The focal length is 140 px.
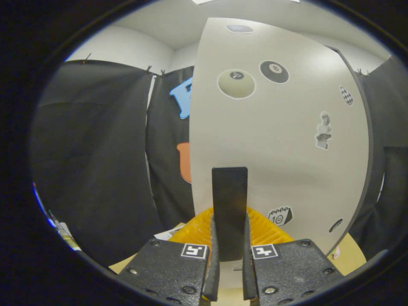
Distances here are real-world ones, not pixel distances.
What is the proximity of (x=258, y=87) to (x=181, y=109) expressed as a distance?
87.6 centimetres

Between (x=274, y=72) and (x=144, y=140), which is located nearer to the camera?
(x=274, y=72)

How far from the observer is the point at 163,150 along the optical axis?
1.028m

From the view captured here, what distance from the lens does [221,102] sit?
0.560 ft

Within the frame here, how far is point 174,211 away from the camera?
1044 millimetres

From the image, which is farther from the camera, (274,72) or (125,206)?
(125,206)

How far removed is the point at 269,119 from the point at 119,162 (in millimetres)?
1038

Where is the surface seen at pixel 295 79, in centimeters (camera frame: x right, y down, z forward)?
(14.4, -14.5, 15.8)

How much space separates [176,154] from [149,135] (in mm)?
327

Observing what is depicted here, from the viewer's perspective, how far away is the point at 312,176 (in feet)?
0.552

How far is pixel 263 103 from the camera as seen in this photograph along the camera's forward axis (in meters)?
0.166

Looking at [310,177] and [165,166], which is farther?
[165,166]

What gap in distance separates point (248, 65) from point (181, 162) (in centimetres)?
87.1

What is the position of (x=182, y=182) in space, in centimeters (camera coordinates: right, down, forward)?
(-16.3, 24.5, 97.9)

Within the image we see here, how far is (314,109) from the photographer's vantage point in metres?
0.159

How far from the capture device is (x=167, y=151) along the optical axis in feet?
3.338

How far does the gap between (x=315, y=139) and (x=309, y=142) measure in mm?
16

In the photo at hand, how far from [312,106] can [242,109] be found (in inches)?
5.00

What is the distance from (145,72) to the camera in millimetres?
944

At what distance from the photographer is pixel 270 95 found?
0.164 meters

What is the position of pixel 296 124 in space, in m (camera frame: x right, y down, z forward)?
(0.133, -0.049, 0.165)
